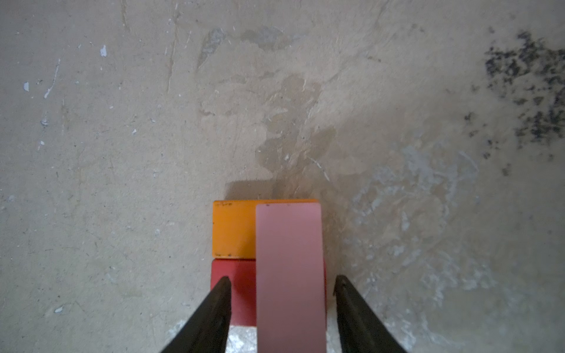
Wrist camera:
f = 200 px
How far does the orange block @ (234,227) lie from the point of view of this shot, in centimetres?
Roughly 11 cm from the viewpoint.
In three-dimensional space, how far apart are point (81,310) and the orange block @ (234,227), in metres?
0.13 m or so.
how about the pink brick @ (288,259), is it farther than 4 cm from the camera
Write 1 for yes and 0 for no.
1
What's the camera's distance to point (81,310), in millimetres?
About 131 mm from the camera.
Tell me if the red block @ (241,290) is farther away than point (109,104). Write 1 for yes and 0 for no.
0
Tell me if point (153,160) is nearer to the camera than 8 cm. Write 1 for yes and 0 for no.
0
